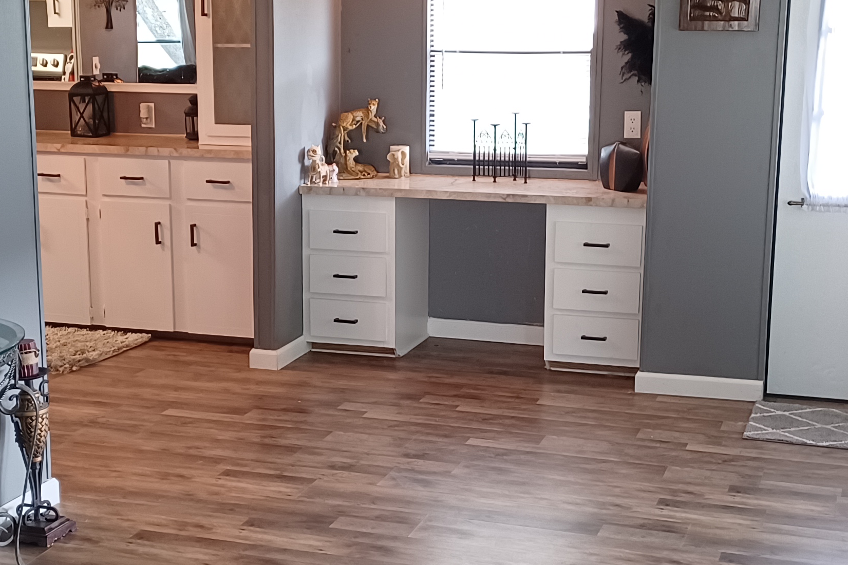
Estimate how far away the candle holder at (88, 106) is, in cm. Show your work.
Edge pixels: (91, 76), (91, 137)
True span ≈ 29.6 cm
Apparent span = 137 - 76 = 61 px
Focal length ≈ 1480 px
Distance = focal length * true span / apparent span = 1480 * 29.6 / 61 = 718.2 cm
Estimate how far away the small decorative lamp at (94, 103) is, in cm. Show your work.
Edge pixels: (90, 76), (90, 137)
True span ≈ 29.8 cm
Apparent span = 137 - 76 = 61 px
Distance = focal length * true span / apparent span = 1480 * 29.8 / 61 = 723.0 cm
